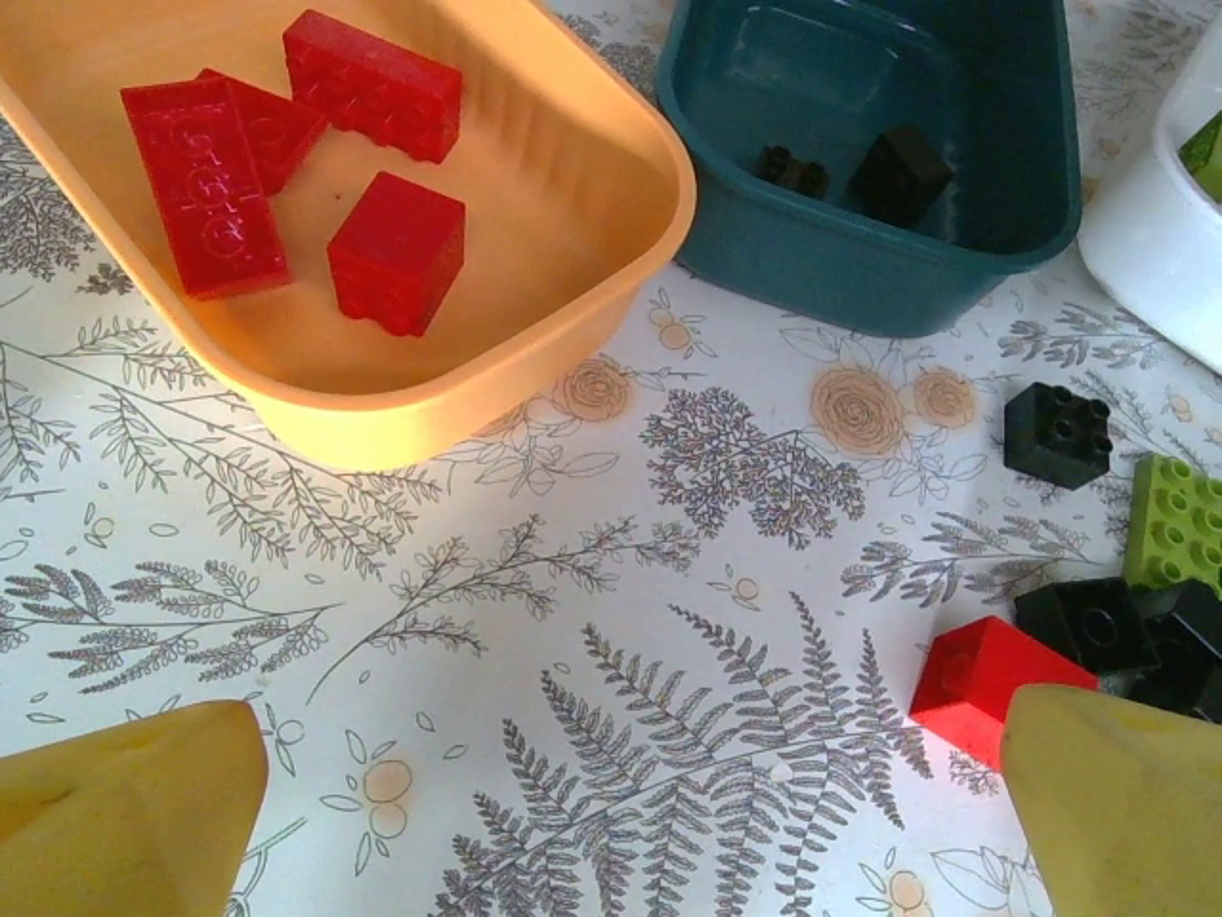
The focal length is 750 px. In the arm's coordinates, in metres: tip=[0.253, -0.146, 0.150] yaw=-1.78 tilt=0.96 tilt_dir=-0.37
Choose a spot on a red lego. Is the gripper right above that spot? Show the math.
Red lego: at (375, 86)
Going straight down, the gripper lands at: (525, 802)
Offset right in the image ≈ -0.072 m
Offset up in the image ≈ 0.241 m
Image right, in the arm's axes = (cos(yaw), sin(yaw)) = (cos(-1.78), sin(-1.78)) = (-0.208, -0.978)
Image up, in the arm's axes = (-sin(yaw), cos(yaw)) = (0.978, -0.208)
Move = offset right × image right + offset up × image up = -0.072 × (-0.208, -0.978) + 0.241 × (0.978, -0.208) = (0.251, 0.020) m
Target = tip + move = (0.253, -0.146) + (0.251, 0.020) = (0.504, -0.126) m
Distance to move = √(0.251² + 0.020²) = 0.252 m
Lined up (within 0.02 m)? 0.252 ≥ 0.02, so no
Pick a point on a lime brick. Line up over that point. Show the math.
Lime brick: at (1177, 501)
Going straight down, the gripper lands at: (525, 802)
Offset right in the image ≈ 0.250 m
Offset up in the image ≈ 0.107 m
Image right, in the arm's axes = (cos(yaw), sin(yaw)) = (cos(-1.78), sin(-1.78)) = (-0.208, -0.978)
Image up, in the arm's axes = (-sin(yaw), cos(yaw)) = (0.978, -0.208)
Move = offset right × image right + offset up × image up = 0.250 × (-0.208, -0.978) + 0.107 × (0.978, -0.208) = (0.053, -0.267) m
Target = tip + move = (0.253, -0.146) + (0.053, -0.267) = (0.306, -0.413) m
Distance to move = √(0.053² + (-0.267)²) = 0.272 m
Lined up before moving (within 0.02 m)? 0.272 ≥ 0.02, so no
